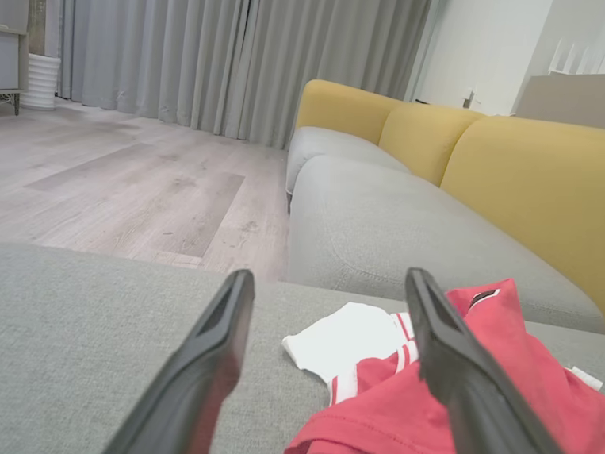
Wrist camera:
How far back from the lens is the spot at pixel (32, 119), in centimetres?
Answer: about 253.1 centimetres
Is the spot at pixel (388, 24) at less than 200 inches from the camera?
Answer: yes
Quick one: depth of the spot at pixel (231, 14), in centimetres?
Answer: about 334.8 centimetres
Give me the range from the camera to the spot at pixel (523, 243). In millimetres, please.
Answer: about 1024 millimetres
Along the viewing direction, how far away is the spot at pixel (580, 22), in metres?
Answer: about 1.676 metres
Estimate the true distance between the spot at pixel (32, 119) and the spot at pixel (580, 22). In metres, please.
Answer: about 3.065 metres
